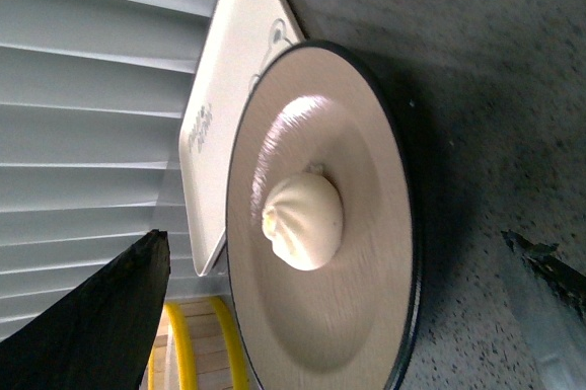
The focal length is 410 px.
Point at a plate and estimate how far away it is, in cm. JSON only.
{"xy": [357, 329], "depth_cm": 21.3}
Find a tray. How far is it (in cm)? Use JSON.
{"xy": [229, 76], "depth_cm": 50.4}
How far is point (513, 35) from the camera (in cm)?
17.0
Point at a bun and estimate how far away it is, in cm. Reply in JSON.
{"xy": [304, 217], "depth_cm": 22.5}
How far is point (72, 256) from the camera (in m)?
1.079
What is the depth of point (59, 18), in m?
0.572
